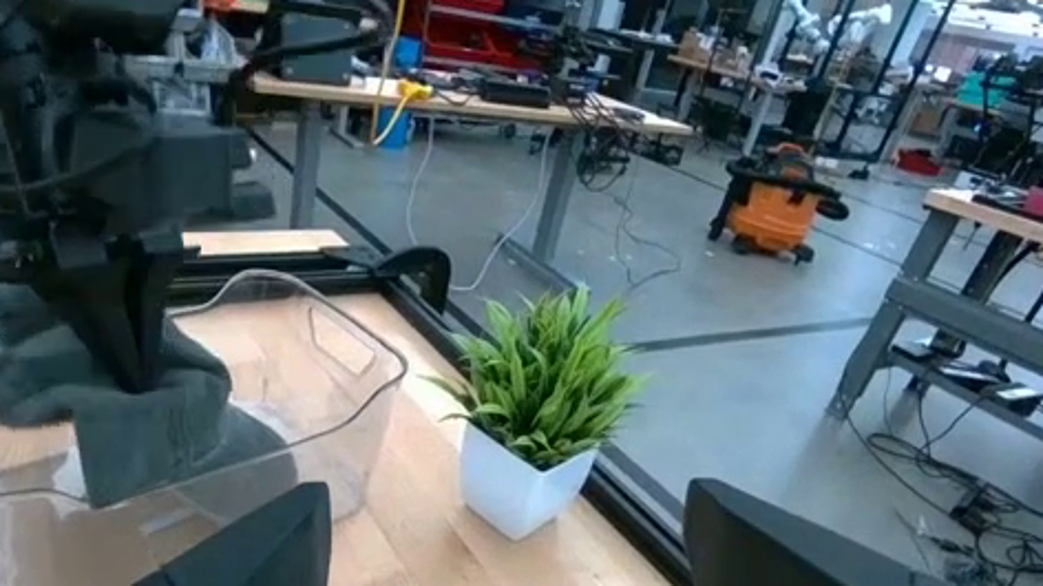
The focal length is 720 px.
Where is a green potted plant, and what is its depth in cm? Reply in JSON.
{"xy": [546, 392], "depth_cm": 42.5}
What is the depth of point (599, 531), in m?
0.502
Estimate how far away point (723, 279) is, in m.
3.624
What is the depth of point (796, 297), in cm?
357.8
